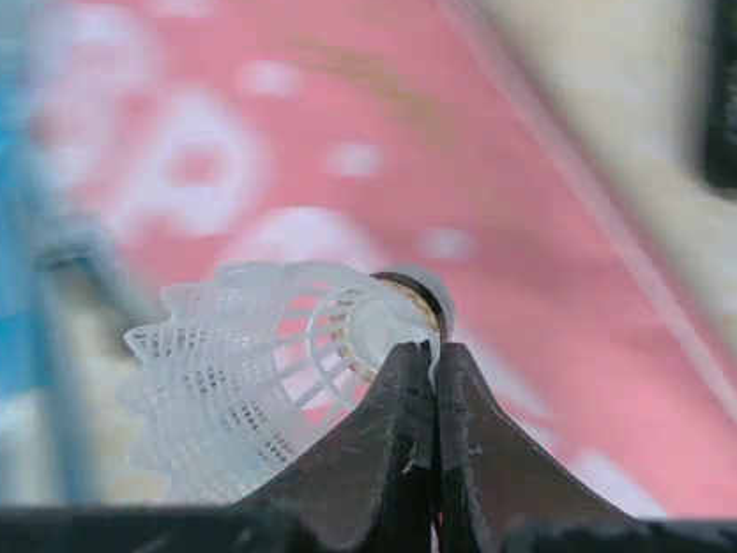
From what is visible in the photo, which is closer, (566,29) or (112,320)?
(566,29)

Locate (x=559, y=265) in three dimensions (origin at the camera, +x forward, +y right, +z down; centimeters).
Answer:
(33.5, 8.6, -0.5)

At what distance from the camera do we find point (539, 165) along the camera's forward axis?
1.116 ft

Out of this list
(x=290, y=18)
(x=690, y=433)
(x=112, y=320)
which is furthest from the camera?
(x=112, y=320)

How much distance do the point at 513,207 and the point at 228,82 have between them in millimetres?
168

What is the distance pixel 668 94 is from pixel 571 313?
0.111 m

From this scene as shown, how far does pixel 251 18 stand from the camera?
401mm

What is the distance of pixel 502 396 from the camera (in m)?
0.343

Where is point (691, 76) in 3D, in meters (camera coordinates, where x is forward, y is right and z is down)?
(0.332, 0.148, -0.091)

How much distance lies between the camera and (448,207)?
1.163 ft

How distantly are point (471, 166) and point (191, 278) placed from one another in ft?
0.540

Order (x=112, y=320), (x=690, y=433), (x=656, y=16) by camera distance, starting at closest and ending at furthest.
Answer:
(x=690, y=433) < (x=656, y=16) < (x=112, y=320)

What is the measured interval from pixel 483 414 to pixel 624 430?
0.245 meters

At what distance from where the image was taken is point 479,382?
11.7cm

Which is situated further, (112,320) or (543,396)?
(112,320)

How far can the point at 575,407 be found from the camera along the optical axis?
1.086 ft

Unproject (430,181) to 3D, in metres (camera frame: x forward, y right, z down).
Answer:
(0.358, 0.030, -0.045)

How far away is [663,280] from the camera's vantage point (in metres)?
0.322

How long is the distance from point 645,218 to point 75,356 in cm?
34.2

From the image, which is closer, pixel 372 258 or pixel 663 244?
pixel 663 244

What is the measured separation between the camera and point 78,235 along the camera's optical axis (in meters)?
0.474

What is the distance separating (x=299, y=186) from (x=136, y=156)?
10.5 cm

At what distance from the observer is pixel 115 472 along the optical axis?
469 mm
